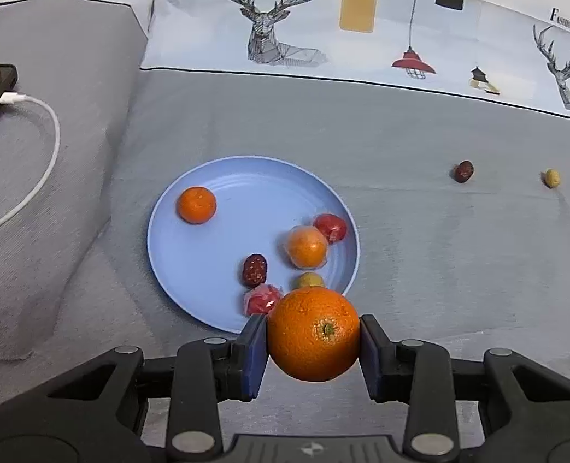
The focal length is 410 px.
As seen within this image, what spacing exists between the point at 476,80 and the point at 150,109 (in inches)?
21.08

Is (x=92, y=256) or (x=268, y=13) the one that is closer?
(x=92, y=256)

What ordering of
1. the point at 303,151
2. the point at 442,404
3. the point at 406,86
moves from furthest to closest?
the point at 406,86 > the point at 303,151 > the point at 442,404

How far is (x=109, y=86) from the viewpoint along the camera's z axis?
35.4 centimetres

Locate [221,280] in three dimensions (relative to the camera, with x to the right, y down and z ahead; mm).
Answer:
(-58, 44, 360)

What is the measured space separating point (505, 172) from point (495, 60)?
0.289m

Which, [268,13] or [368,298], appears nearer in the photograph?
[368,298]

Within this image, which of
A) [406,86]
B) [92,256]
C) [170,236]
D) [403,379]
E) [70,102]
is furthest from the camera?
[406,86]

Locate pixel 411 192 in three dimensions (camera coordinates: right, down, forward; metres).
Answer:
(0.148, -0.046, 0.460)

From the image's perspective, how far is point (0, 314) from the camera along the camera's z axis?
0.201 metres

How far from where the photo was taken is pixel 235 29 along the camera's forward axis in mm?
586

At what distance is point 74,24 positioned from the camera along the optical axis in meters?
0.344

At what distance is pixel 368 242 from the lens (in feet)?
1.352

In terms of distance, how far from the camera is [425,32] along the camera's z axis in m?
0.618

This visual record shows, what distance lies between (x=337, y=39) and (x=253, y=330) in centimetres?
59.8

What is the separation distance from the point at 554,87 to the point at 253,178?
656 millimetres

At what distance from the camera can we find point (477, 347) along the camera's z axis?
0.352m

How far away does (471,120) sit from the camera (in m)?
0.559

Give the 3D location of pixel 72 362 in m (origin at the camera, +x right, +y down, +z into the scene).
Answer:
(-0.149, 0.091, 0.246)

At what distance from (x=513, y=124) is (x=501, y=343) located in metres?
0.391

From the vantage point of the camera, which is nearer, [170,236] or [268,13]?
[170,236]

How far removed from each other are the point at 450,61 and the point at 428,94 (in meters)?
0.119

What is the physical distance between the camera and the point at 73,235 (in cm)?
28.1
